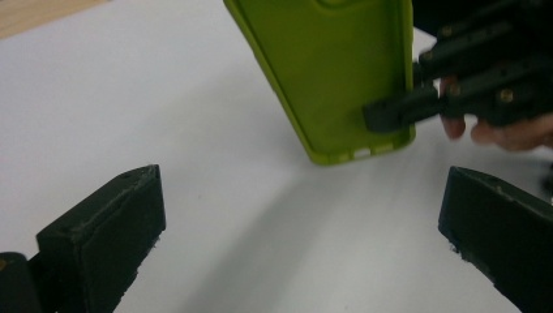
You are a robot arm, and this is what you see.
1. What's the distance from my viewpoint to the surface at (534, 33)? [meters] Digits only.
0.152
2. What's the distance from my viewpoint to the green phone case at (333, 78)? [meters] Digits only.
0.163
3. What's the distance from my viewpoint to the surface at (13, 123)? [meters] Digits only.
0.212
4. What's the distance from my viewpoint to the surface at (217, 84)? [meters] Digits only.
0.275
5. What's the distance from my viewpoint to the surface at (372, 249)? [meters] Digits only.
0.212
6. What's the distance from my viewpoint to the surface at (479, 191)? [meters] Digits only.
0.075
